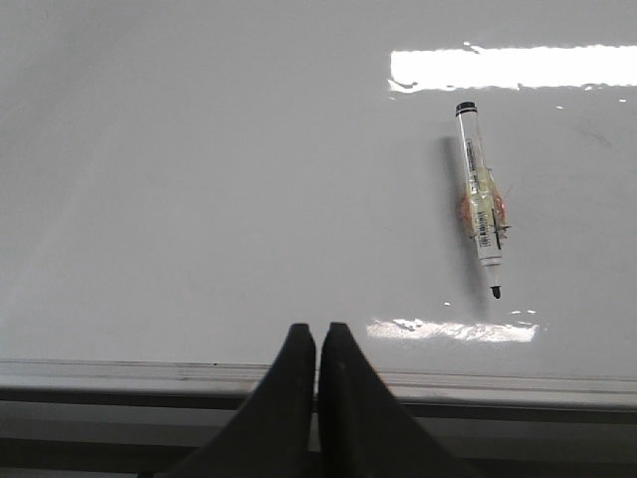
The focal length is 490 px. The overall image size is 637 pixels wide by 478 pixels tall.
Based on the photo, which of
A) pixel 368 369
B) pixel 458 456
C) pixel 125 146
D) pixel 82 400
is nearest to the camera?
pixel 368 369

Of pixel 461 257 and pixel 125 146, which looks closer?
pixel 461 257

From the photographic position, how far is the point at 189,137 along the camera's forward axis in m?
0.379

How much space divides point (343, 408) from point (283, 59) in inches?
14.13

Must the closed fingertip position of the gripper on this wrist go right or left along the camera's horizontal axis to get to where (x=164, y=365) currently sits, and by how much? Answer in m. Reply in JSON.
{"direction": "left", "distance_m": 0.103}

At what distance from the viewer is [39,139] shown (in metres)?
0.382

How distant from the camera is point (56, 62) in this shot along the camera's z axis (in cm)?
40.3

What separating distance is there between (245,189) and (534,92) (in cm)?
23.6

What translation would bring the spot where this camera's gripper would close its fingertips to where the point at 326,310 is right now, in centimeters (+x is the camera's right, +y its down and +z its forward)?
(0.6, 3.0, 22.1)

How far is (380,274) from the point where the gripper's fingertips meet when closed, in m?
0.231

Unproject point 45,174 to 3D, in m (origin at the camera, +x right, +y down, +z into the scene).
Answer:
(-0.206, -0.033, 0.373)

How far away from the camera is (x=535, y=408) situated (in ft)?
1.041

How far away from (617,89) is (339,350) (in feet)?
1.262

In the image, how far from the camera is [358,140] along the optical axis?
1.229 ft

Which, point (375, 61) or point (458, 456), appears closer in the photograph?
point (458, 456)

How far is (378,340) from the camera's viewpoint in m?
0.331

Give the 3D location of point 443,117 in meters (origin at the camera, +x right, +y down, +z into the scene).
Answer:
(0.096, -0.079, 0.379)

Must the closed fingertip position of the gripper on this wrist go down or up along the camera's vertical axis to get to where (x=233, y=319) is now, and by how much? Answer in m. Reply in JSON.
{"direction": "down", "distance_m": 0.036}

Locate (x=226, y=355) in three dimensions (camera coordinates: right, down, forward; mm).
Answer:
(-62, 91, 331)

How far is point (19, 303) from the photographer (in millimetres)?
345

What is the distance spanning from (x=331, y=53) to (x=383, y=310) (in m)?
0.209

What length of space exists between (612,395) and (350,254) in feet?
0.625

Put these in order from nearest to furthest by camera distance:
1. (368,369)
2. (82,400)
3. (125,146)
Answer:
(368,369)
(82,400)
(125,146)

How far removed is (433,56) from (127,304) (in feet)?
0.978

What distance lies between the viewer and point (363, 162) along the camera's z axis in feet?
1.211

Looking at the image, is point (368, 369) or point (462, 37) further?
point (462, 37)

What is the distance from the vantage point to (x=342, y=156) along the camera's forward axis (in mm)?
371
